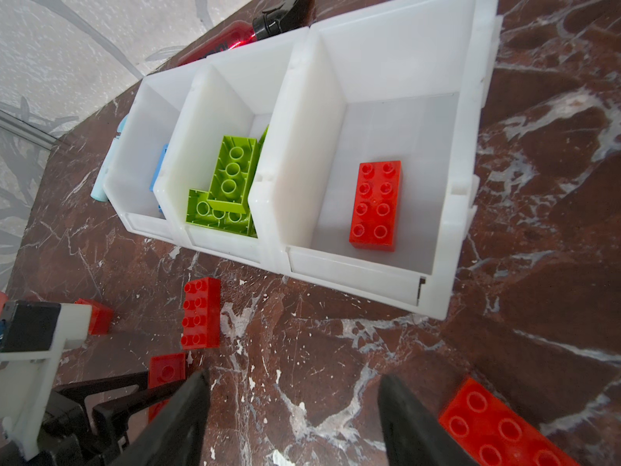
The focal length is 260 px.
### Compute the norm of the vector from the loose red brick seen at <500, 427> to the single red brick seen at <376, 204>. Tell me briefly.
Around 13.9cm, point to point.

### Camera distance of the single red brick seen at <376, 204>? Tell me briefly.
Roughly 20.6cm.

### how far between point <185, 197> and point <4, 164>
Tell me briefly.
My estimate is 75.1cm.

### From where this photo was taken, how far away is point <119, 229>? Tell me briefly.
39.0cm from the camera.

